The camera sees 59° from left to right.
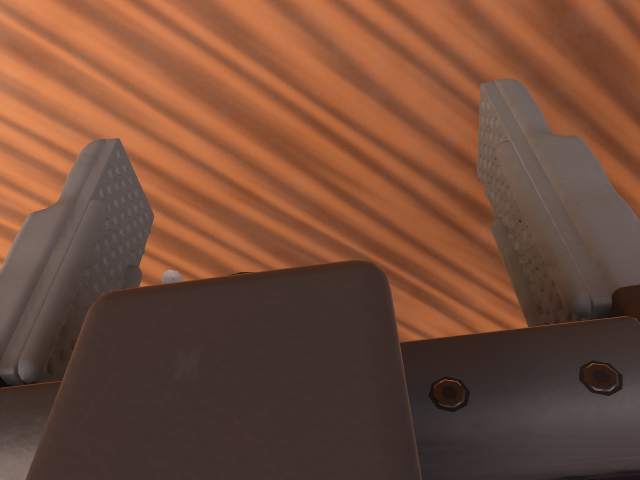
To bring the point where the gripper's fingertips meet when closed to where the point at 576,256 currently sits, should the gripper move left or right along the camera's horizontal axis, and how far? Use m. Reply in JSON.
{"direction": "right", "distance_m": 0.048}

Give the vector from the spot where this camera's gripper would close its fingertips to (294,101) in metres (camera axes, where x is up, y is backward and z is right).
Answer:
(0.050, -0.145, -0.009)

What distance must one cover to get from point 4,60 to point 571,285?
0.955 ft

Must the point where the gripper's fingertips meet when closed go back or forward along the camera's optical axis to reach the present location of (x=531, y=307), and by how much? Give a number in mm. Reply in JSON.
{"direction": "back", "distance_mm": 40}

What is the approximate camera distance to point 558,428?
6.3 cm

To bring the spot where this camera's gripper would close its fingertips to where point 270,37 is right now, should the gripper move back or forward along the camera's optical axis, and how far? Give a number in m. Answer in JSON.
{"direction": "forward", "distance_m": 0.122}

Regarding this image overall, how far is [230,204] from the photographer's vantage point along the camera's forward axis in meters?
0.345

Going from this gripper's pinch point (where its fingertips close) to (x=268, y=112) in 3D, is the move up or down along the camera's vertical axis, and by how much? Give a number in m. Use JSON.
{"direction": "up", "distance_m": 0.045}

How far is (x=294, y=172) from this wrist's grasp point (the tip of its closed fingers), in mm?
176

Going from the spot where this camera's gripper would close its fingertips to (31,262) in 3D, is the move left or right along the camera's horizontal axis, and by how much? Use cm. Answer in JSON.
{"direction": "left", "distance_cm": 5.4}

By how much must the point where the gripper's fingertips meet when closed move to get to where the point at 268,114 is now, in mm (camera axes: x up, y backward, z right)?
(44, -150, -23)

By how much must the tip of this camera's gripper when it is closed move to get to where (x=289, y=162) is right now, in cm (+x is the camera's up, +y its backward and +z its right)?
(2.1, -17.0, -1.3)

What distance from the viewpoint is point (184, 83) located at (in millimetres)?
293

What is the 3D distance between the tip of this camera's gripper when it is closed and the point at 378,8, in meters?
0.148

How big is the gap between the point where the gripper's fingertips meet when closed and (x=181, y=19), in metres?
0.155

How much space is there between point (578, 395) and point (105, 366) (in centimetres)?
5.2

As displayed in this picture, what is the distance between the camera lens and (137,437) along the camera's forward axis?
0.045m

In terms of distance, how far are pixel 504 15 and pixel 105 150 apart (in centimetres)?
21.3

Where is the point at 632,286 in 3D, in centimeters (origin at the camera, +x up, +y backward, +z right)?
(-0.7, -8.6, 4.8)

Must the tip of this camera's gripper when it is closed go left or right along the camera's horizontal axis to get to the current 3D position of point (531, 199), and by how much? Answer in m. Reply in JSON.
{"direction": "right", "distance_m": 0.045}
